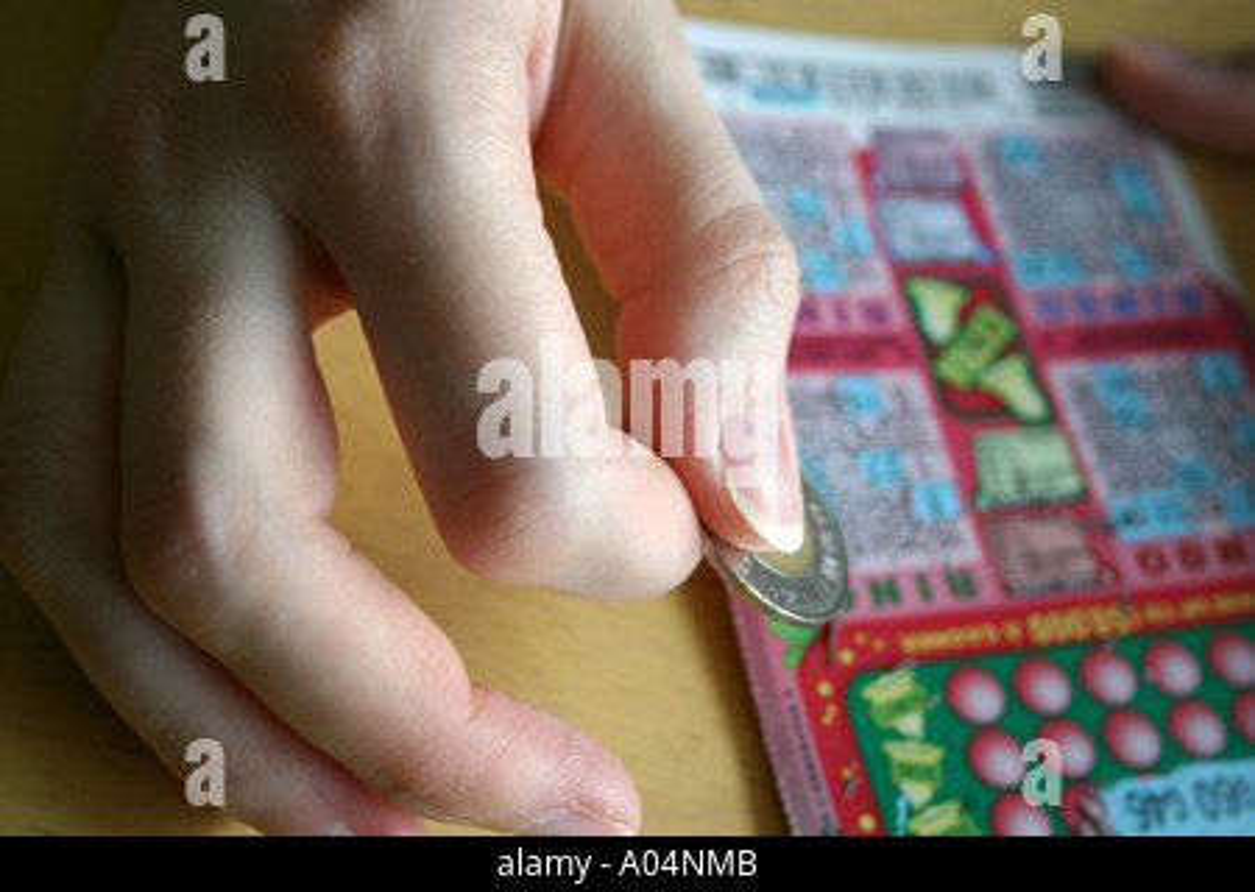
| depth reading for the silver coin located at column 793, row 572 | 266 mm |
